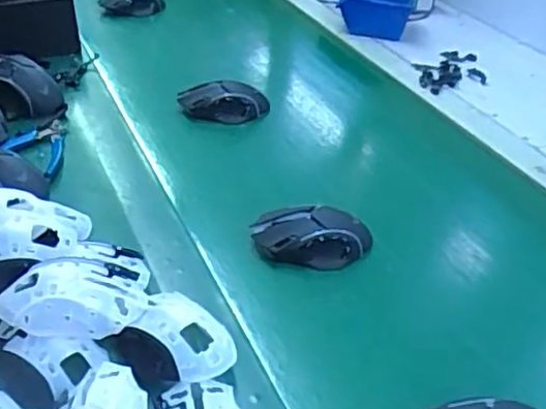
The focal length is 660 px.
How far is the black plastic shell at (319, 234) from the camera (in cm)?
63.5
